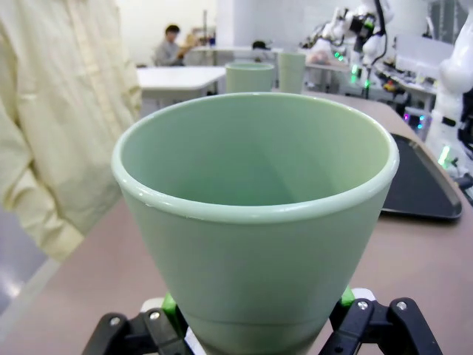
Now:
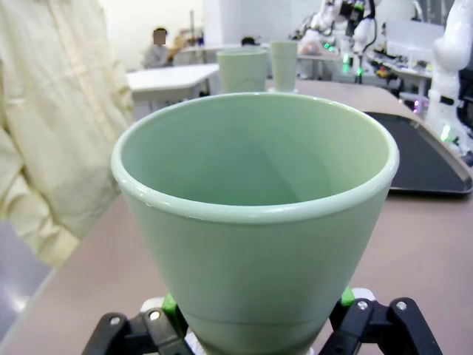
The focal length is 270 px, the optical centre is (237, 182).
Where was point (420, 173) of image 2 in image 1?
[413, 195]
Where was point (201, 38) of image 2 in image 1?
[213, 38]
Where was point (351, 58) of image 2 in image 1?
[360, 69]
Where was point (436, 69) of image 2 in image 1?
[440, 89]
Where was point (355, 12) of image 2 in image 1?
[365, 29]
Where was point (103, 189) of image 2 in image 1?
[108, 187]
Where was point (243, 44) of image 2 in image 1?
[254, 47]
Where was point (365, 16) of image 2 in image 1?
[375, 33]
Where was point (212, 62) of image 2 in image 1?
[221, 65]
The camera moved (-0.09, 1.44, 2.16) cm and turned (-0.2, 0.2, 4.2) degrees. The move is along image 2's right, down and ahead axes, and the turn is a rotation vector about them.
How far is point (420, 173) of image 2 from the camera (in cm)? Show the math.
Match in image 1: (413, 195)
Lens distortion: too large to triangulate
Estimated depth ~ 36.2 cm
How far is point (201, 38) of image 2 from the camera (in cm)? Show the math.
Match in image 1: (213, 38)
Lens distortion: too large to triangulate
Estimated depth ~ 338.1 cm
